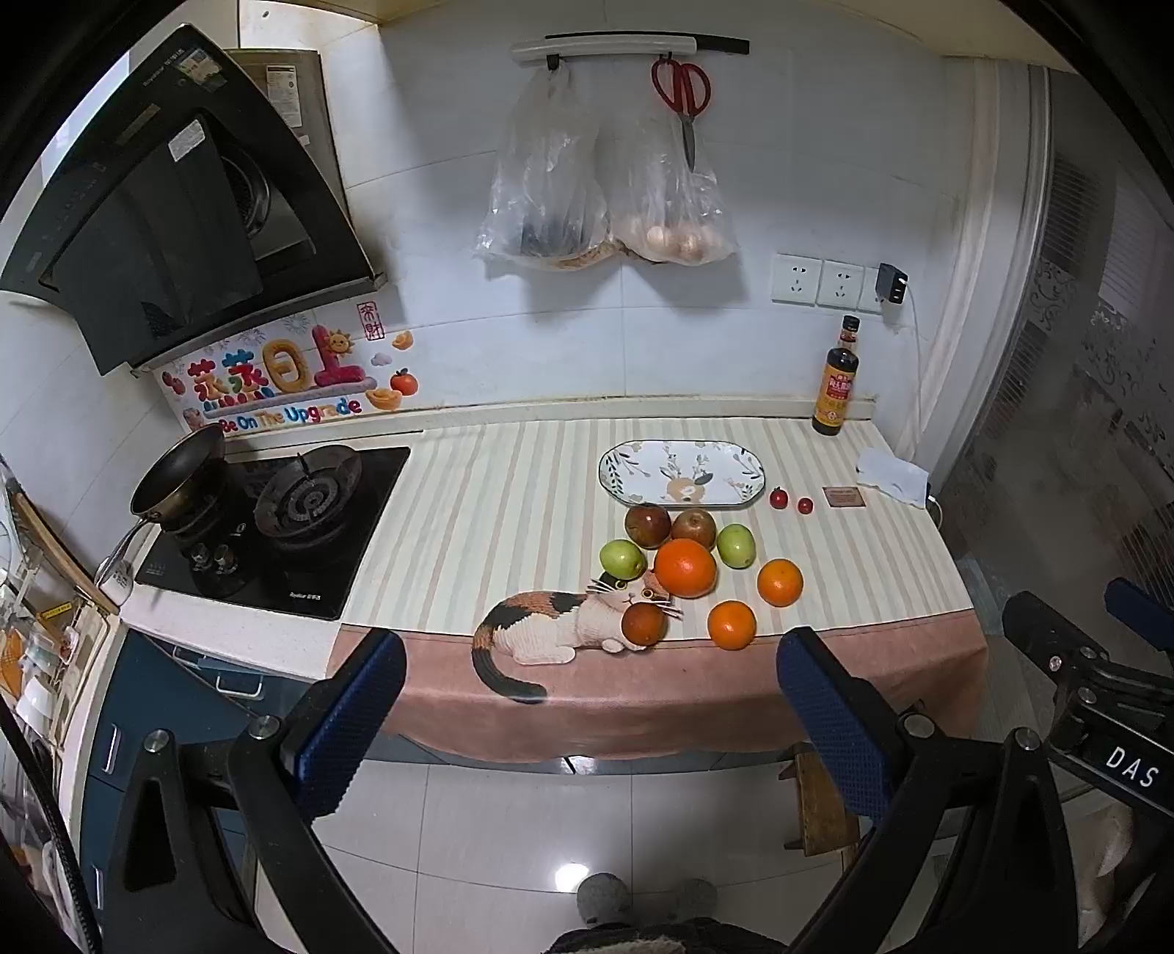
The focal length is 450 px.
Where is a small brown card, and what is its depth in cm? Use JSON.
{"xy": [837, 494], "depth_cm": 69.4}
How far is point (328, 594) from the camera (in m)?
0.61
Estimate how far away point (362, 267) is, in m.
0.56
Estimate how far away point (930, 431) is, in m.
0.69
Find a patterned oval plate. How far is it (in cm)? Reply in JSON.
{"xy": [637, 472], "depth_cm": 75.0}
